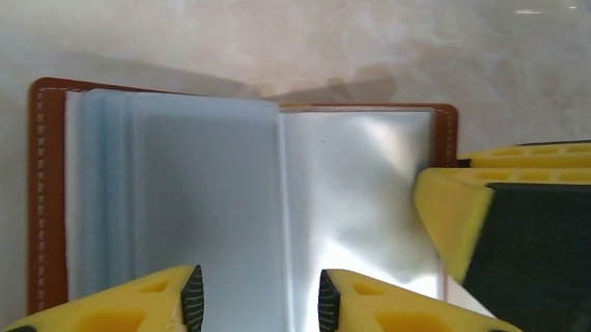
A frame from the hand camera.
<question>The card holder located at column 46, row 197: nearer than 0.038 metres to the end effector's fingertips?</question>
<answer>No.</answer>
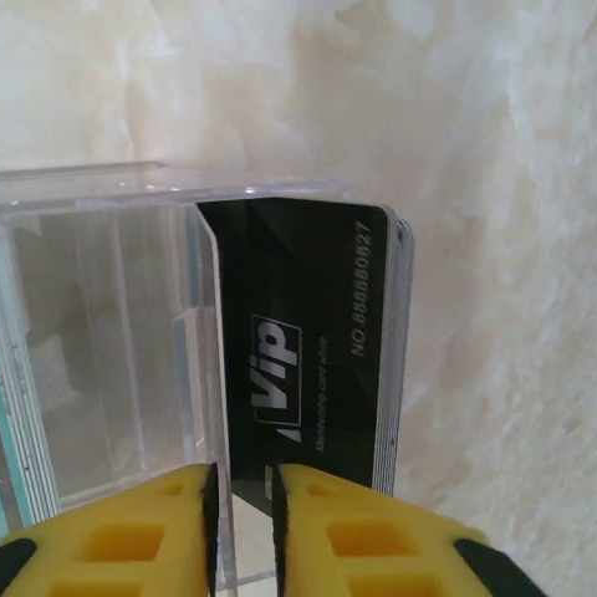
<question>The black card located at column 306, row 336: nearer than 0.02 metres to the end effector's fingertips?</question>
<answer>No.</answer>
